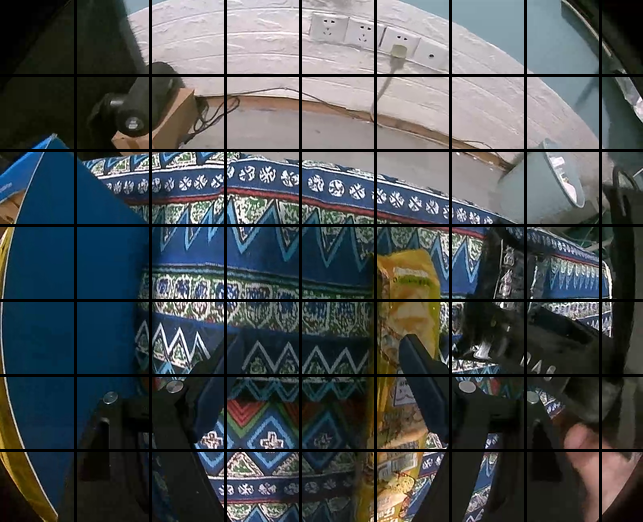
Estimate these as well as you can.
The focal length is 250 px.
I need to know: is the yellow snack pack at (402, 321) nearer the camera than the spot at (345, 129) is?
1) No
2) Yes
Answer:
2)
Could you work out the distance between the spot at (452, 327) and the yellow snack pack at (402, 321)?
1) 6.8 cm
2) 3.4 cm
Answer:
1)
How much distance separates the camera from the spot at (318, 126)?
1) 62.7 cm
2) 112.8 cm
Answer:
1)
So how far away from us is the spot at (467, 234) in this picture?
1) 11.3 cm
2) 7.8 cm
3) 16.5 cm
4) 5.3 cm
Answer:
3)
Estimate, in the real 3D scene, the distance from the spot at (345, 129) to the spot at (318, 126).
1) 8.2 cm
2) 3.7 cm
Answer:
1)
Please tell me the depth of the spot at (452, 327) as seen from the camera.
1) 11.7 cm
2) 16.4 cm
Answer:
2)
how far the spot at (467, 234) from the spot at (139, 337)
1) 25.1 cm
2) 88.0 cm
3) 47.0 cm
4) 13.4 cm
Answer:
1)
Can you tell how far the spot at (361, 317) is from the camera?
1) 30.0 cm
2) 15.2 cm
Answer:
2)
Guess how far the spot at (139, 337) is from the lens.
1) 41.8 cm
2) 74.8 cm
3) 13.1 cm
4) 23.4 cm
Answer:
3)
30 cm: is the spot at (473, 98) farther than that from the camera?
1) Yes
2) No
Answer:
1)
